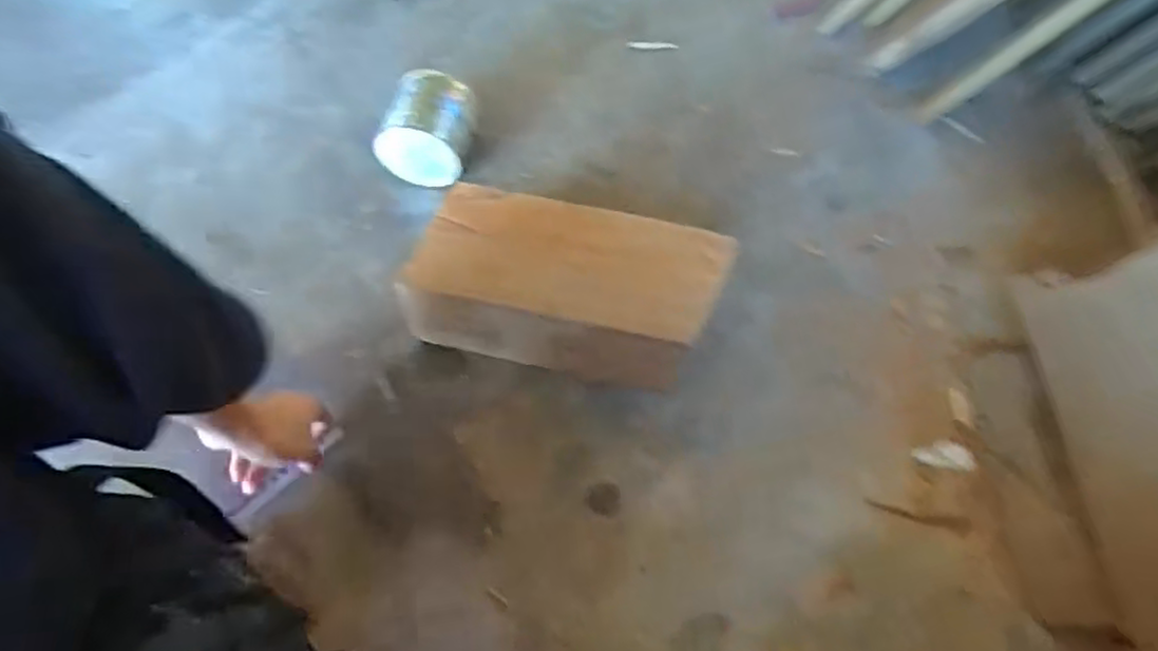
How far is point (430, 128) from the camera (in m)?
0.89
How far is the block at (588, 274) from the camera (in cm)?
76.6
